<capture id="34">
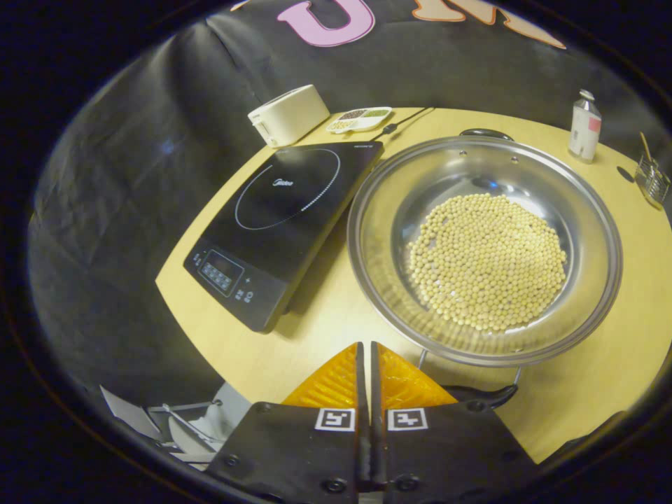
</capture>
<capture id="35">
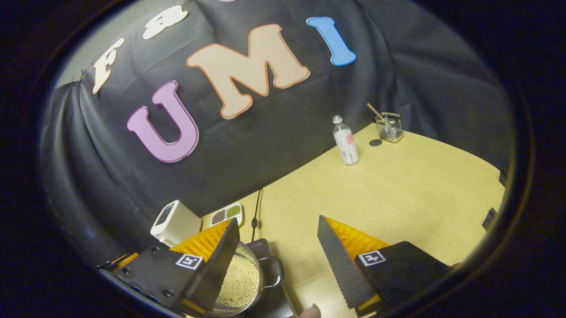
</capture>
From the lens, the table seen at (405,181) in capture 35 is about 33.9 cm away.
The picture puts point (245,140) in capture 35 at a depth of 55.1 cm.
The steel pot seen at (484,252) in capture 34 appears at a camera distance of 19.7 cm.
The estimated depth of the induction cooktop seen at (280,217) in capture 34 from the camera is 26.9 cm.
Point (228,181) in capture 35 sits 59.2 cm from the camera.
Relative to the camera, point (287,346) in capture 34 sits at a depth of 22.3 cm.
